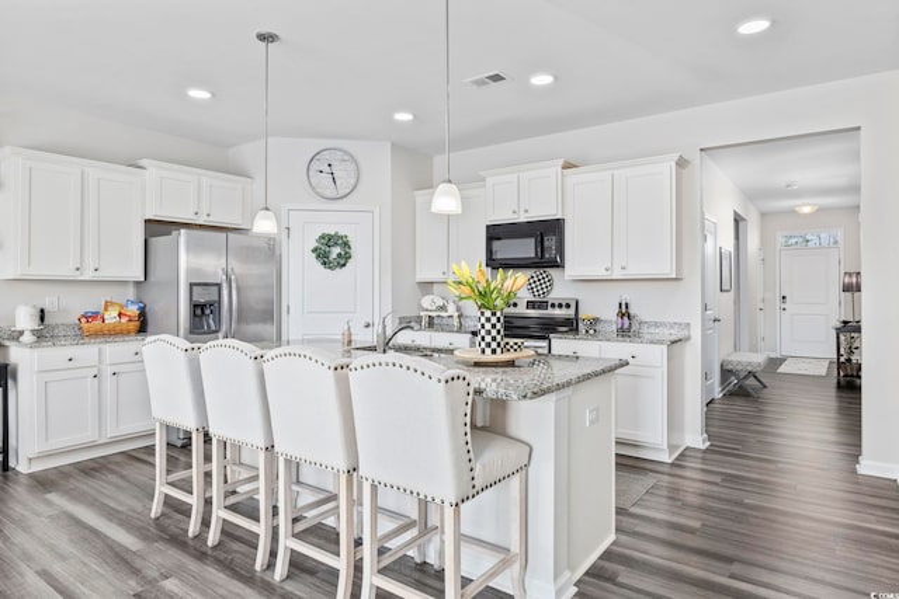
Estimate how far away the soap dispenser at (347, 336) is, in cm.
318.6
